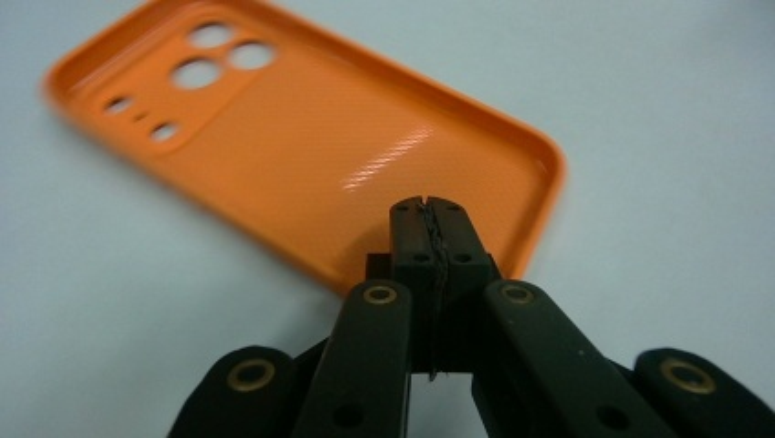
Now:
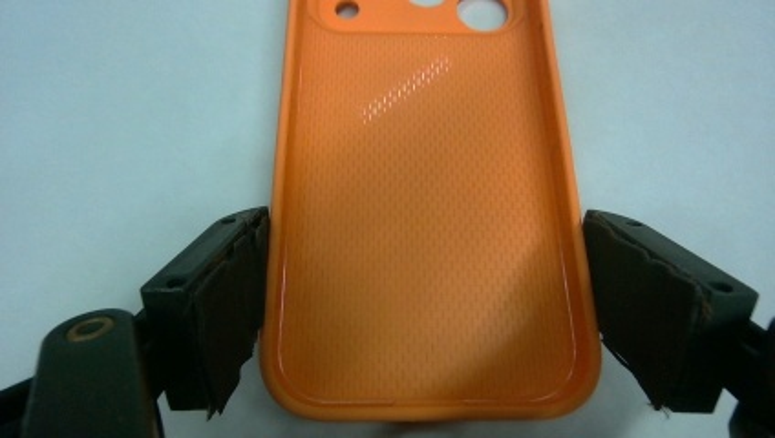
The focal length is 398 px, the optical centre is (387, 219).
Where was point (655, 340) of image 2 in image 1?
on the gripper
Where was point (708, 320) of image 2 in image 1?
on the gripper
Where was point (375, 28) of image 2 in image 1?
[218, 127]
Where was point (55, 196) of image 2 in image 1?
out of view
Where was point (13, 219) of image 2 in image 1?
out of view
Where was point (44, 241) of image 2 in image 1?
out of view
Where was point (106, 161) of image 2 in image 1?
out of view
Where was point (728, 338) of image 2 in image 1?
on the gripper
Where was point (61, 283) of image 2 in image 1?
out of view
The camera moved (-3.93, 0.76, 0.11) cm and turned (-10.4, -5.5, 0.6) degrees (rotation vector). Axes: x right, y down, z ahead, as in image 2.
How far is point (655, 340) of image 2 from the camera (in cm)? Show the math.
Same point in image 1: it moves with the camera, so can't triangulate
Estimated depth ~ 6.7 cm
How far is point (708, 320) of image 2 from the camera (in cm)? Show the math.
Same point in image 1: it moves with the camera, so can't triangulate
Estimated depth ~ 5.7 cm
